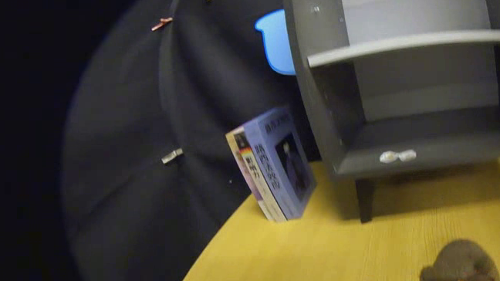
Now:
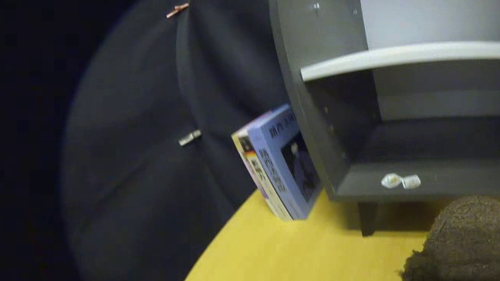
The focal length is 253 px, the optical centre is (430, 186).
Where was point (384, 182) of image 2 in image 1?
[382, 159]
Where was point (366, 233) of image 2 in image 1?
[364, 220]
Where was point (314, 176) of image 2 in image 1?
[305, 177]
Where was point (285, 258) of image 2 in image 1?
[283, 253]
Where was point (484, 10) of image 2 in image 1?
[452, 12]
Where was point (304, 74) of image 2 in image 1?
[310, 61]
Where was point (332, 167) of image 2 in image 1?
[332, 150]
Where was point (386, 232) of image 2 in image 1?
[384, 217]
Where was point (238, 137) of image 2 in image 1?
[233, 135]
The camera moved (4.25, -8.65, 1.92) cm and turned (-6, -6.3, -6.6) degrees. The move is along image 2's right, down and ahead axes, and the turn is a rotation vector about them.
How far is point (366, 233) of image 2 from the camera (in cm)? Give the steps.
Same point in image 1: (364, 220)
Lens distortion: too large to triangulate
Estimated depth ≈ 43.8 cm
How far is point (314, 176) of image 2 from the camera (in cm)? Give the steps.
Same point in image 1: (305, 177)
Lens distortion: too large to triangulate
Estimated depth ≈ 54.7 cm
